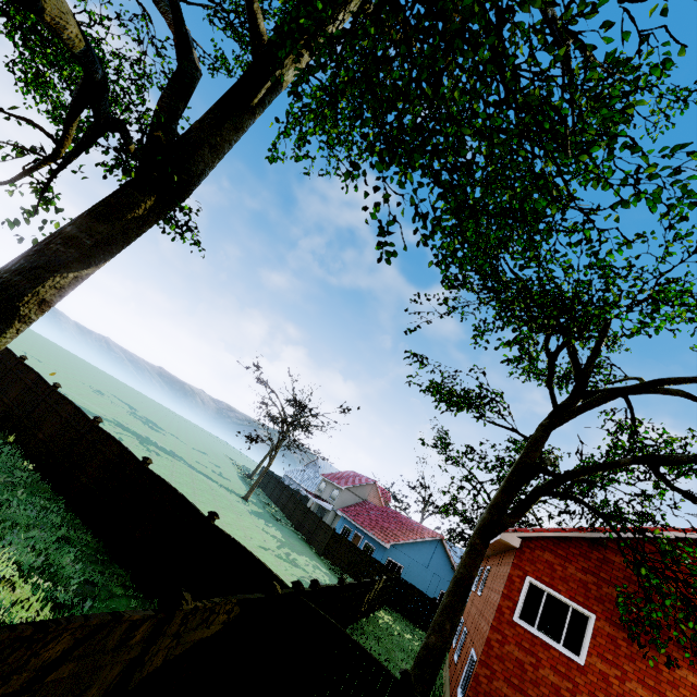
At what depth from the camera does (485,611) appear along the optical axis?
1353cm

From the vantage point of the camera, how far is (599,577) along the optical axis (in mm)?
11219

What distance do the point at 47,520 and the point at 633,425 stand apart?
1869 cm

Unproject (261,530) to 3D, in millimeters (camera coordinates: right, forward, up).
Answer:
(-6386, 25703, -13454)

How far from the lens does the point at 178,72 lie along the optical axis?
6398mm

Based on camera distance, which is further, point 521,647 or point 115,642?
point 521,647

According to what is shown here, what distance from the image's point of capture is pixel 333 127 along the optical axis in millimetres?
12367

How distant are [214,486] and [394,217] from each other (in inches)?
1316

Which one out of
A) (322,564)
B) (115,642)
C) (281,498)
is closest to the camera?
(115,642)

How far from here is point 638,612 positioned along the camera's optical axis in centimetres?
970

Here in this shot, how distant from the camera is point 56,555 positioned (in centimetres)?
847

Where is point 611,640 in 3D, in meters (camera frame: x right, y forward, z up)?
(7.87, 10.42, -8.74)

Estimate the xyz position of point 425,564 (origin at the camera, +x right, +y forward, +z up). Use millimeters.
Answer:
(7243, 32875, -20393)

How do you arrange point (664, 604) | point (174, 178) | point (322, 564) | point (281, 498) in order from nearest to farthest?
point (174, 178) < point (664, 604) < point (322, 564) < point (281, 498)

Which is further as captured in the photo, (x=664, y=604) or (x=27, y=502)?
(x=27, y=502)

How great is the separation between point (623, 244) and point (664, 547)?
8056mm

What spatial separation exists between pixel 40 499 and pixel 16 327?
8647 millimetres

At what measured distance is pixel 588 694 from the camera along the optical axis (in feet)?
32.7

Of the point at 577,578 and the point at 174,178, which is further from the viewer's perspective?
the point at 577,578

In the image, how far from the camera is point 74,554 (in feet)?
30.3

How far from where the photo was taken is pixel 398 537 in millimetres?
32469

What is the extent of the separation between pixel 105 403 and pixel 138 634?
144 feet

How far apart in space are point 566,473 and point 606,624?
5703mm
